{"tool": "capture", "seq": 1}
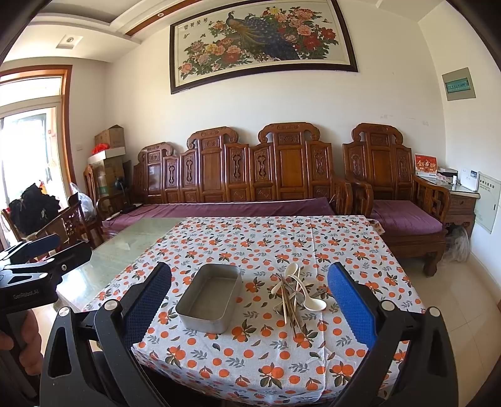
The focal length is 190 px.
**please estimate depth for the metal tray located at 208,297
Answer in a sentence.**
Its depth is about 48.7 cm.

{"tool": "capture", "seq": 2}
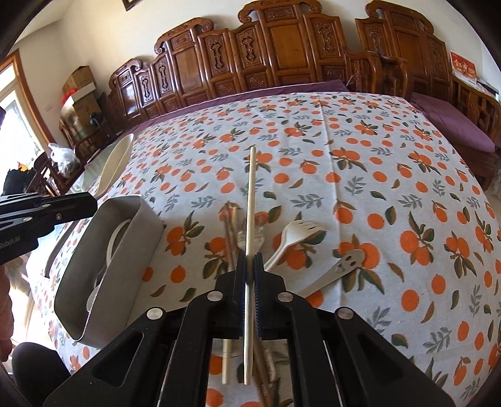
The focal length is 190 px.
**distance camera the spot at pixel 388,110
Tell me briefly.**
About 33.3 cm.

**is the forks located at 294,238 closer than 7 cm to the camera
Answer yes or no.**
No.

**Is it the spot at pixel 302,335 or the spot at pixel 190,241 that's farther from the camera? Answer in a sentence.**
The spot at pixel 190,241 is further away.

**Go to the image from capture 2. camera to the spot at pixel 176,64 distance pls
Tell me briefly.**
Estimated at 104.3 cm.

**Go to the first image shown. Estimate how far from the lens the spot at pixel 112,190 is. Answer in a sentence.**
That's 176.1 cm.

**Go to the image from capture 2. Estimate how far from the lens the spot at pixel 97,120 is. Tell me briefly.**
123.6 cm from the camera.

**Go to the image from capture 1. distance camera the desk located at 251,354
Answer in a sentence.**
That's 31.5 cm.

